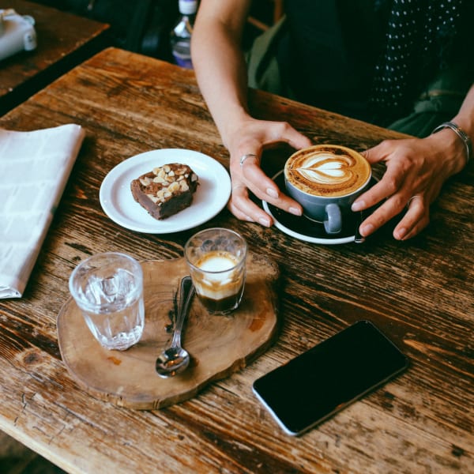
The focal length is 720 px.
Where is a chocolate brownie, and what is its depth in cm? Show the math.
Pixel: (165, 189)
Opposite edges: (135, 200), (197, 178)
Apparent size = √((197 - 135)² + (200 - 178)²) = 66 px
Actual size ≈ 7.7 cm
Distance from the camera = focal length × actual size / apparent size = 720 × 7.7 / 66 = 84.0 cm
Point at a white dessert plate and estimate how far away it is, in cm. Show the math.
Pixel: (179, 221)
Opposite edges: (100, 197), (230, 185)
Apparent size = √((230 - 100)² + (197 - 185)²) = 131 px
Actual size ≈ 15.7 cm
Distance from the camera = focal length × actual size / apparent size = 720 × 15.7 / 131 = 86.3 cm
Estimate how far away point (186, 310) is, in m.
0.731
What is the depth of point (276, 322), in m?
0.716
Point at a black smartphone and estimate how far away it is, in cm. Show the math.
Pixel: (329, 377)
Opposite edges: (268, 408), (392, 344)
Apparent size = √((392 - 268)² + (408 - 344)²) = 140 px
Actual size ≈ 13.1 cm
Distance from the camera = focal length × actual size / apparent size = 720 × 13.1 / 140 = 67.4 cm
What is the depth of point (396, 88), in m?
1.112
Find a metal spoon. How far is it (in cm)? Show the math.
Pixel: (175, 350)
Opposite edges: (168, 376), (189, 276)
Apparent size = √((189 - 168)² + (376 - 276)²) = 102 px
Actual size ≈ 9.7 cm
Distance from the camera = focal length × actual size / apparent size = 720 × 9.7 / 102 = 68.5 cm
